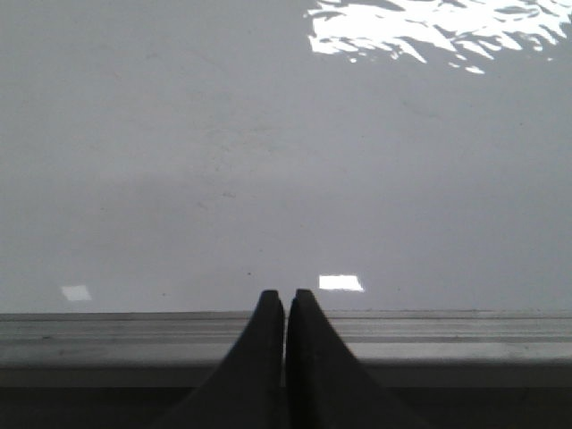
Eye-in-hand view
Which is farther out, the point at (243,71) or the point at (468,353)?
Looks like the point at (243,71).

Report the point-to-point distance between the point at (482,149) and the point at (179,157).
Just about 12.9 cm.

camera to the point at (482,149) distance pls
The point at (482,149) sits about 18.9 cm away.

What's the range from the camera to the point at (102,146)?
Maybe 19.1 cm.

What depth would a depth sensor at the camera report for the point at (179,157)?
The point at (179,157) sits about 19.0 cm away.

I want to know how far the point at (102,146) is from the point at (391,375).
Roughly 15.1 cm in a straight line.

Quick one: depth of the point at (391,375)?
It's roughly 16.9 cm from the lens.

